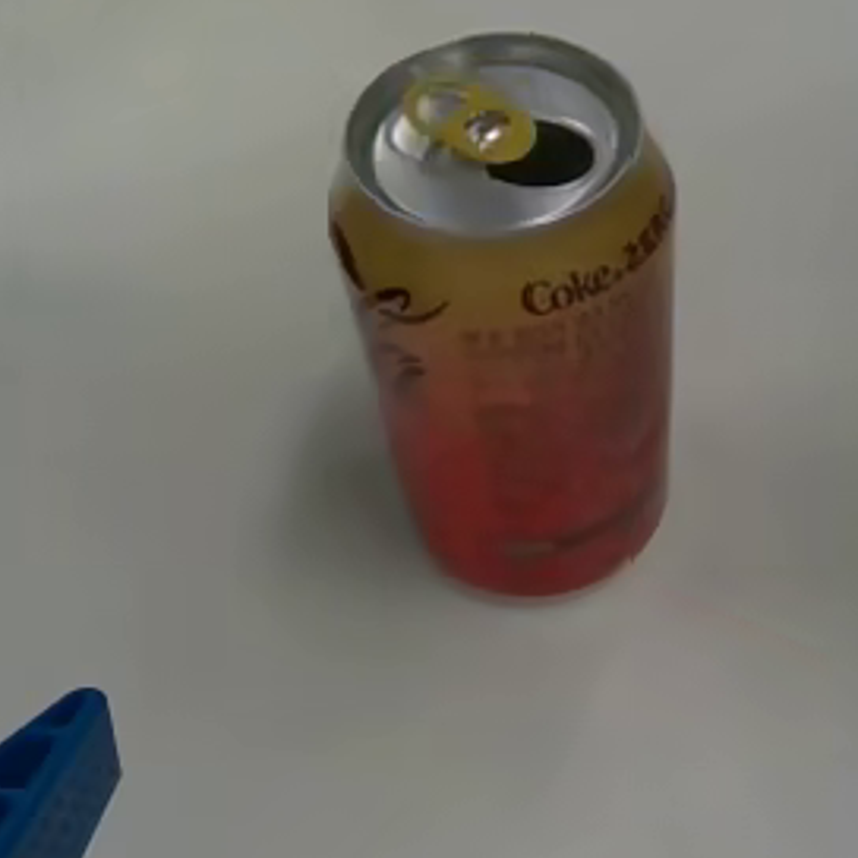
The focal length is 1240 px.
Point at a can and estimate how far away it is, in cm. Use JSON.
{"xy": [503, 253], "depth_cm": 21.0}
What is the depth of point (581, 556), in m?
0.283
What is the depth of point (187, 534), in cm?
31.8
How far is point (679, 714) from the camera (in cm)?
28.1
